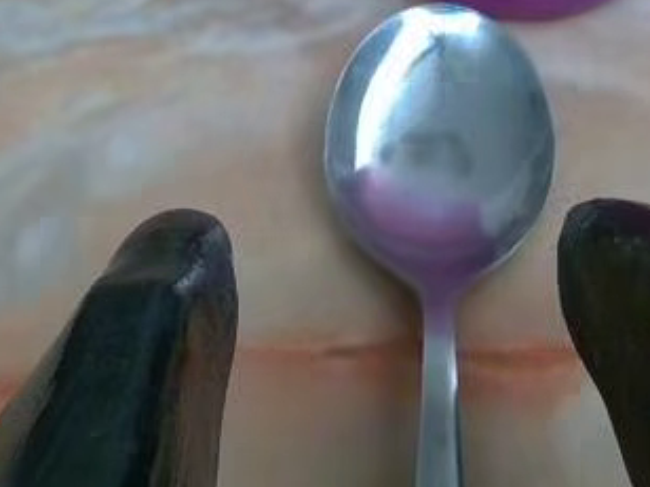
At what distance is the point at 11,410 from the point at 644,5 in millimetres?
158

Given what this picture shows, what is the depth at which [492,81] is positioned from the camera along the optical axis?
0.142m

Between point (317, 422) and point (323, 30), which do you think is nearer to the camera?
point (317, 422)

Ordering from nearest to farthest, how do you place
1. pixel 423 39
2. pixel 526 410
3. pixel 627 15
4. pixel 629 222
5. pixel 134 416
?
1. pixel 134 416
2. pixel 629 222
3. pixel 526 410
4. pixel 423 39
5. pixel 627 15

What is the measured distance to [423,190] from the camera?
13.0 cm

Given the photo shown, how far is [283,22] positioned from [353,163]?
0.063 metres

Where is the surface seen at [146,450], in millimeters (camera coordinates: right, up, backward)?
(-13, -15, -61)

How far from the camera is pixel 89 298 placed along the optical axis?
0.078 meters

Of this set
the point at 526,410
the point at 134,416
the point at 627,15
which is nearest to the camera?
the point at 134,416

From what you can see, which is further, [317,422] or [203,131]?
[203,131]

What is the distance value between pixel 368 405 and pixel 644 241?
50 millimetres

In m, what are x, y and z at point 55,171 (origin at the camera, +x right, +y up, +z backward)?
(-0.051, 0.014, -0.159)

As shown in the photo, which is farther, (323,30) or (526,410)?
(323,30)

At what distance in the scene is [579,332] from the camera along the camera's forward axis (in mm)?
111

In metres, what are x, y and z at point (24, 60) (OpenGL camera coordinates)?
(-0.066, 0.040, -0.184)

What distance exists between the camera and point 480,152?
0.134m

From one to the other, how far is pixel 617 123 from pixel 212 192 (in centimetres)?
7.5

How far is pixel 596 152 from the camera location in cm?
15.2

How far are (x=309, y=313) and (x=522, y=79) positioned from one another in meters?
0.054

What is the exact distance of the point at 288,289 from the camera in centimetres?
13.7

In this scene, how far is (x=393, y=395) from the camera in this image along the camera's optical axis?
12.3 centimetres

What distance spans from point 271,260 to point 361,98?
0.102 ft

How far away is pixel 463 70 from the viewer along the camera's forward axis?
0.142 m
